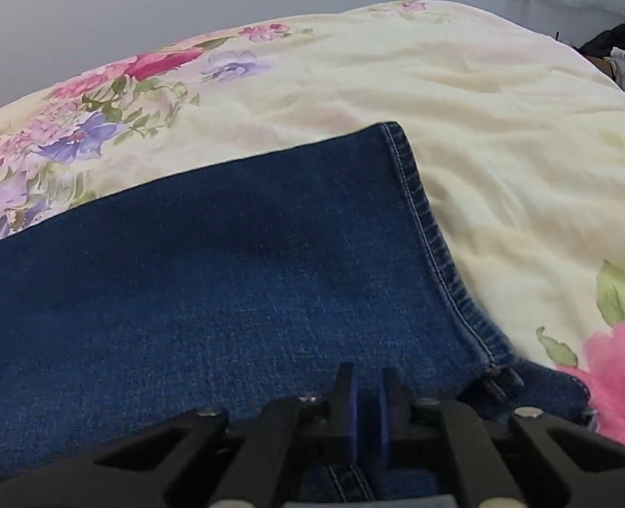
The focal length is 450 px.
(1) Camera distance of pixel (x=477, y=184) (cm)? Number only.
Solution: 27.8
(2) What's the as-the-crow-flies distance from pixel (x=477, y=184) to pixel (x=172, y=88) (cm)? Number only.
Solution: 36.3
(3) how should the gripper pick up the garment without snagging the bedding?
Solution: Pinch just the garment's hemmed edge and lift it gently straight up before moving sideways.
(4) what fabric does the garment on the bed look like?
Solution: It looks like denim.
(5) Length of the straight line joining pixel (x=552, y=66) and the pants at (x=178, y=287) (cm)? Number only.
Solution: 42.2
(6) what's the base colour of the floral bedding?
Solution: The base is a pale cream yellow.
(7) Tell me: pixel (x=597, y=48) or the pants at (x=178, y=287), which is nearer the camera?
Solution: pants at (x=178, y=287)
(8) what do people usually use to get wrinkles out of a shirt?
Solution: an iron or a steamer
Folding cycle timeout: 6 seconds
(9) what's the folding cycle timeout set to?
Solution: The folding cycle timeout is set to 6 seconds.
